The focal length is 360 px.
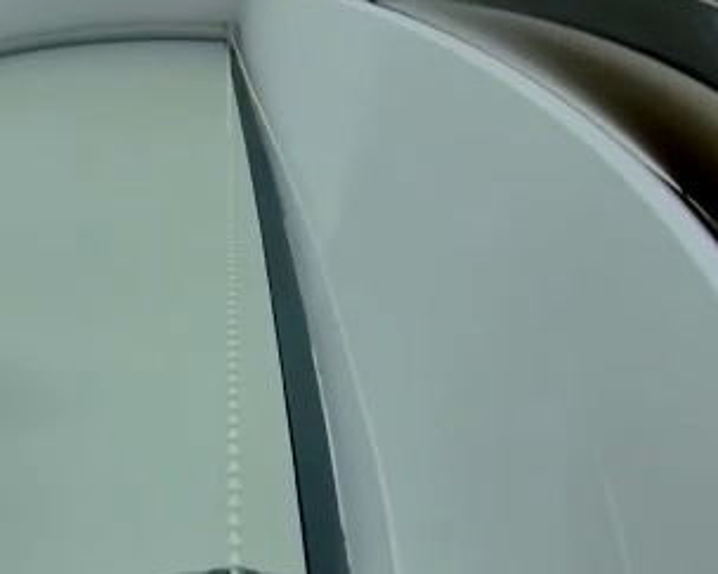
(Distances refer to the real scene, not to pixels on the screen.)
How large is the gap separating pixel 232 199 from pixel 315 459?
34.1cm

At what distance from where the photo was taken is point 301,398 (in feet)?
0.960

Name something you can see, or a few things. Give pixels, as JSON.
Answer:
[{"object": "beads", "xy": [232, 395]}]

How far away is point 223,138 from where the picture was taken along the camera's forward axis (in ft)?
1.836

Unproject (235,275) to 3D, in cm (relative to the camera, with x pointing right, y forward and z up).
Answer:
(-12.6, 36.6, 1.6)

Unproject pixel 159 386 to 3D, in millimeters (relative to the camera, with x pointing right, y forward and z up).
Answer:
(-160, 251, -75)

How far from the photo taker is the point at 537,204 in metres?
0.140

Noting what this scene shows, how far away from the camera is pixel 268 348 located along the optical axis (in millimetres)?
320

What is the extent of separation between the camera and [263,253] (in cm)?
40.2

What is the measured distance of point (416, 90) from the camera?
0.703ft

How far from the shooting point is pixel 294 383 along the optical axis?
0.301 meters

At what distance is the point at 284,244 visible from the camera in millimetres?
427

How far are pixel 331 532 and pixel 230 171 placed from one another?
471 millimetres

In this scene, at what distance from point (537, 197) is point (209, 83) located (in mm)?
794
